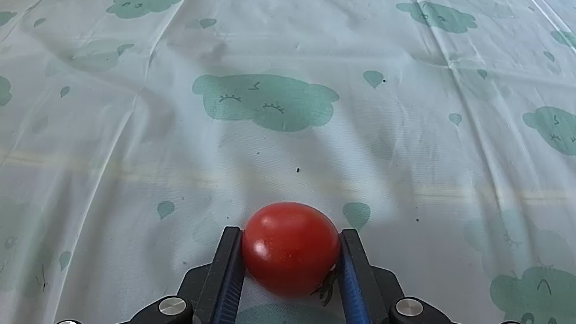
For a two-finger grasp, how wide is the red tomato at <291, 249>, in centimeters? 2.9 centimeters wide.
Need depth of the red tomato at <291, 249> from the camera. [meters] Depth: 0.101 meters.
